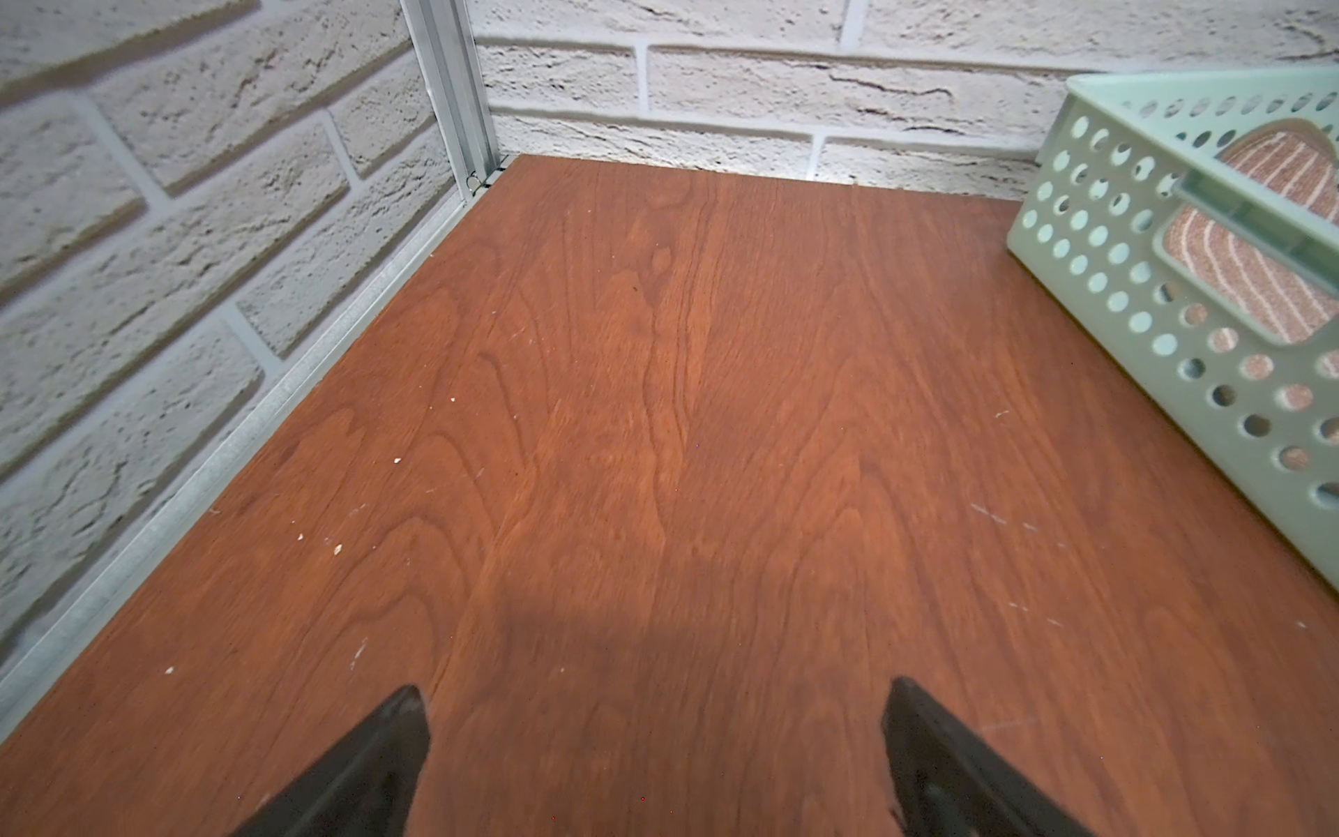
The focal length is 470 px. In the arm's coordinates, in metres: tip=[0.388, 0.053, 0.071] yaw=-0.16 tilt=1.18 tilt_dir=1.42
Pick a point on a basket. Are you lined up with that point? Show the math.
Basket: at (1137, 172)
Spot straight below the gripper: (665, 747)
Offset right in the picture ~ 0.227 m
Offset up in the picture ~ 0.207 m
Picture right, in the arm's axes = (cos(yaw), sin(yaw)) = (cos(-0.16), sin(-0.16)) = (0.987, -0.159)
Picture up, in the arm's axes = (-sin(yaw), cos(yaw)) = (0.159, 0.987)
Move = offset right * picture right + offset up * picture up = 0.227 * (0.987, -0.159) + 0.207 * (0.159, 0.987) = (0.257, 0.168) m
Target = tip + move = (0.388, 0.053) + (0.257, 0.168) = (0.645, 0.221) m
Distance to move = sqrt(0.257**2 + 0.168**2) = 0.307 m
Lined up (within 0.02 m)? 0.307 >= 0.02, so no
